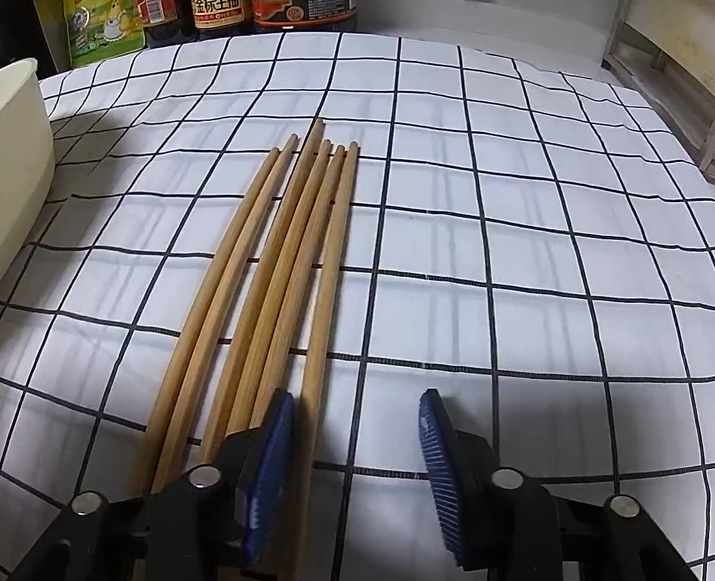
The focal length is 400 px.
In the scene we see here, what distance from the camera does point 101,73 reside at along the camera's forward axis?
0.913 ft

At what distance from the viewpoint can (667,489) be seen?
0.10 metres

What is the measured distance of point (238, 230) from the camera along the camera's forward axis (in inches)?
6.63

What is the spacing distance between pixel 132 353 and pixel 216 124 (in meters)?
0.16

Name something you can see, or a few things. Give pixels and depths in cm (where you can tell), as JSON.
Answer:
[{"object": "checked cloth", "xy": [548, 257], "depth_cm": 16.4}, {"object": "metal rack", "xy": [697, 82]}]

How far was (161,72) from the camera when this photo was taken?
27.4 cm

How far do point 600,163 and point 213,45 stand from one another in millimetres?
305

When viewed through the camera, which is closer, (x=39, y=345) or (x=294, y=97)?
(x=39, y=345)

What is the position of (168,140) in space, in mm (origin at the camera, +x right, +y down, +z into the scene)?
(-119, -96, 221)

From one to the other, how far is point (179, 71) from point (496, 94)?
249mm

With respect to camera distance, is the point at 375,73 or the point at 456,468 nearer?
the point at 456,468

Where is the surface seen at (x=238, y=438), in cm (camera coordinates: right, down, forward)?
(-3.0, 3.7, 9.3)

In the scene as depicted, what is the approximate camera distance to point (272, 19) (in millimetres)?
291

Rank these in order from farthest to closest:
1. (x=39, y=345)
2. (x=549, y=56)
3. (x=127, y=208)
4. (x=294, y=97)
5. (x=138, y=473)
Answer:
(x=549, y=56) > (x=294, y=97) > (x=127, y=208) > (x=39, y=345) > (x=138, y=473)

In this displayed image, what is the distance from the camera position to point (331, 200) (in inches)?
7.12

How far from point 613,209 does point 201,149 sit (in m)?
0.23

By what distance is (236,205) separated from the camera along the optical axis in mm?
182

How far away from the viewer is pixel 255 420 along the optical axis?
0.12 meters
